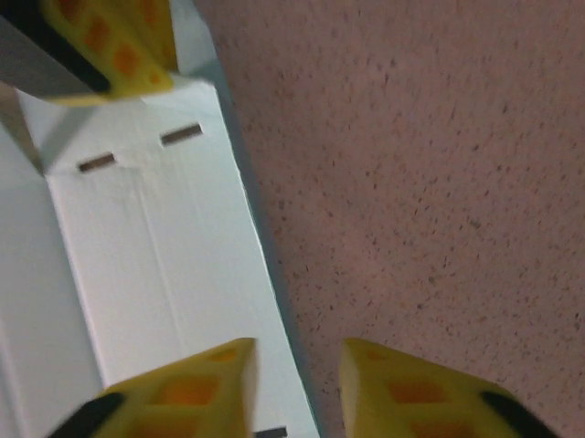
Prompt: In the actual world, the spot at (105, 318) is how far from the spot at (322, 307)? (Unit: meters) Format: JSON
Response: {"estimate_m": 0.115}

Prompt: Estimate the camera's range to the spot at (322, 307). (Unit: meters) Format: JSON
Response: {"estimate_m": 0.203}

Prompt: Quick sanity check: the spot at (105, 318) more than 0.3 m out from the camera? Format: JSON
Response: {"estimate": false}

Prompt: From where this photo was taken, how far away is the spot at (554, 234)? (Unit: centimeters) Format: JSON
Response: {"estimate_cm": 22.9}

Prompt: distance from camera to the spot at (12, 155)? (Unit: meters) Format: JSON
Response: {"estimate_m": 0.174}

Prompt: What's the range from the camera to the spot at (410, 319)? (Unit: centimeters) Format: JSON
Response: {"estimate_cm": 21.2}

